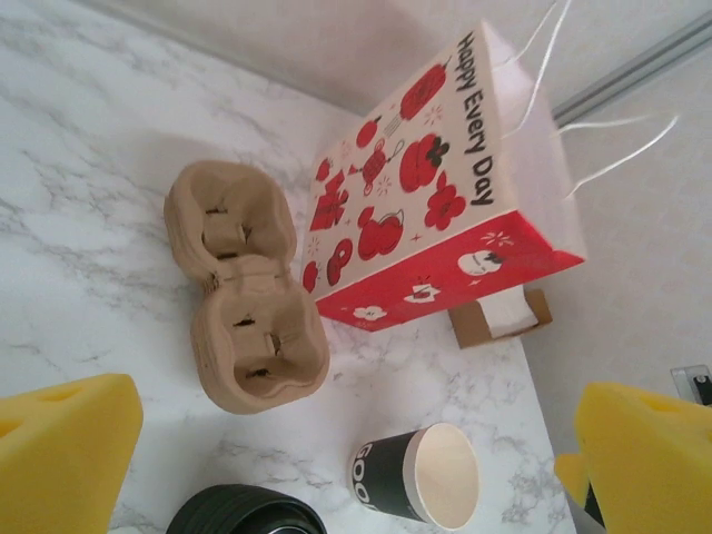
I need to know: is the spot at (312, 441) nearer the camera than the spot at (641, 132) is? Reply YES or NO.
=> YES.
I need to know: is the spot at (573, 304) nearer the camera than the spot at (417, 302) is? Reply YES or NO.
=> NO.
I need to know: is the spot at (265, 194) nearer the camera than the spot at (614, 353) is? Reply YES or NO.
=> YES.
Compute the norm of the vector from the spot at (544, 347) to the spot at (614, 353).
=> Around 114 mm.
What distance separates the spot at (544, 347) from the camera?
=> Around 788 mm.
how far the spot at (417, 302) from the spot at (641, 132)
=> Around 552 mm.
